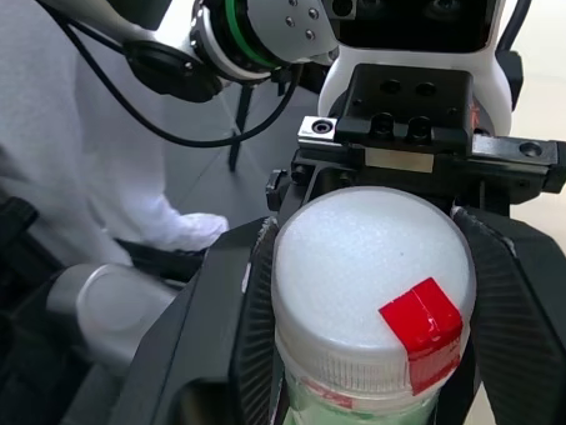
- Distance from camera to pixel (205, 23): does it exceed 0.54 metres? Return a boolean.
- False
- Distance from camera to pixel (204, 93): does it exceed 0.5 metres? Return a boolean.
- False
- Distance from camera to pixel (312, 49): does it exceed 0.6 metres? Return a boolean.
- False
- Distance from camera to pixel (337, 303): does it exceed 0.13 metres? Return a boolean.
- False
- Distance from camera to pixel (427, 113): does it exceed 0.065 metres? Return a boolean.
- True
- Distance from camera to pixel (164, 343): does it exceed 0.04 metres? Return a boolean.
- True
